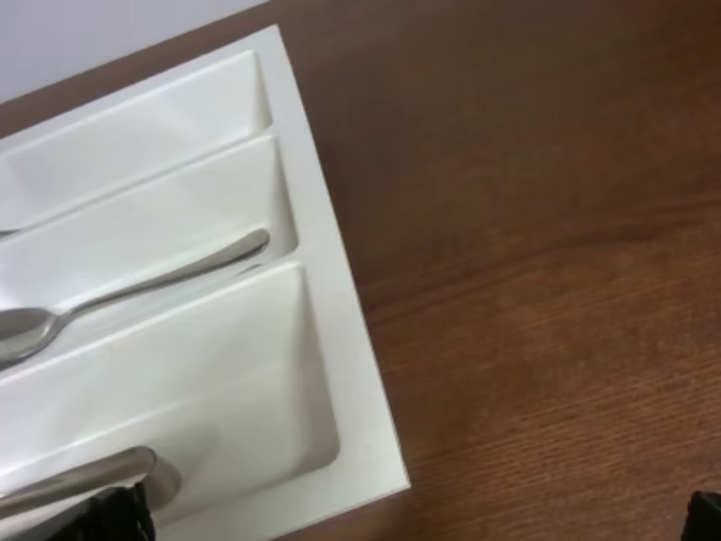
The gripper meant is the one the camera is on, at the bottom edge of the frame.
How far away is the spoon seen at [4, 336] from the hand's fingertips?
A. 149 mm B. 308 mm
B. 308 mm
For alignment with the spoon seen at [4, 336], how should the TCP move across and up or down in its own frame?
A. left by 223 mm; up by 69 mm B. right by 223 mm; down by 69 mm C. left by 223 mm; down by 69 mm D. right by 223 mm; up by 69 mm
C. left by 223 mm; down by 69 mm
